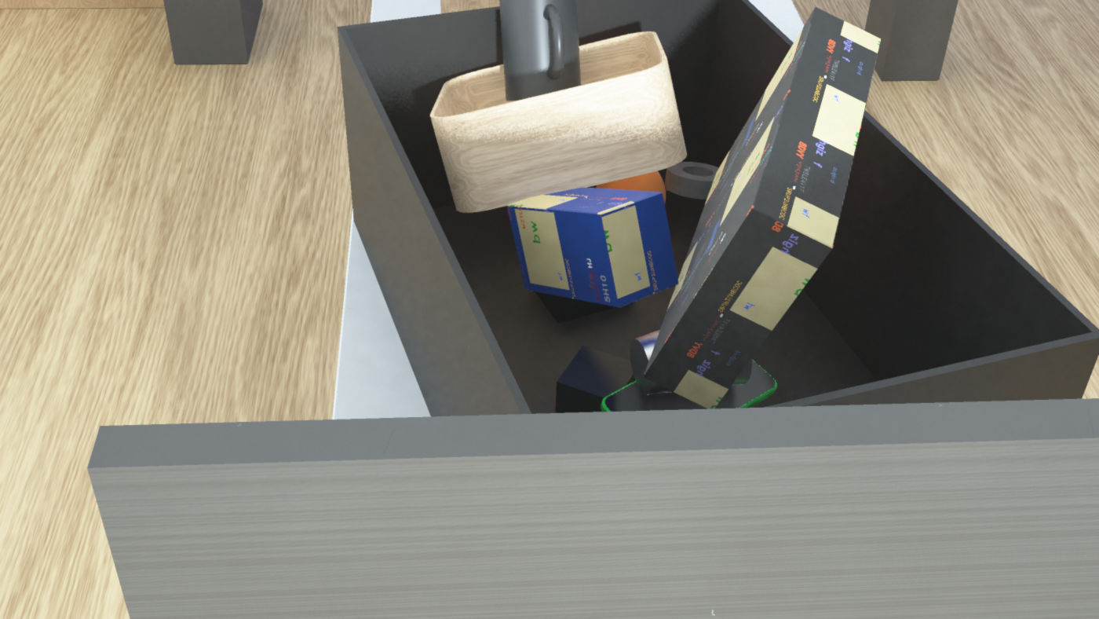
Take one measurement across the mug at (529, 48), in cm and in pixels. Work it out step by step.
Physical span ≈ 7.1 cm
Endpoints: (502, 50), (578, 46)
Span in pixels = √((578 - 502)² + (50 - 46)²) = 76 px
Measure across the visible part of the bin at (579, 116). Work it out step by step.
Physical span ≈ 20.2 cm
Endpoints: (440, 151), (674, 94)
Span in pixels = √((674 - 440)² + (151 - 94)²) = 241 px
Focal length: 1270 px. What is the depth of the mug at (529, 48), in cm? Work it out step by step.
Distance = focal length × physical span / span in pixels = 1270 × 7.1 / 76 = 118.6 cm
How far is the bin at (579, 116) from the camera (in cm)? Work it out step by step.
Distance = focal length × physical span / span in pixels = 1270 × 20.2 / 241 = 106.4 cm
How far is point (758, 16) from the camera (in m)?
1.231
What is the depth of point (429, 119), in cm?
127.5
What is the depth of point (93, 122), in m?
2.801
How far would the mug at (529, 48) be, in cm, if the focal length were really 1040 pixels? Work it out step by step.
Distance = focal length × physical span / span in pixels = 1040 × 7.1 / 76 = 97.2 cm
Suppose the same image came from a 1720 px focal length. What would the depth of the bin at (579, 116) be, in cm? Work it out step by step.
Distance = focal length × physical span / span in pixels = 1720 × 20.2 / 241 = 144.2 cm
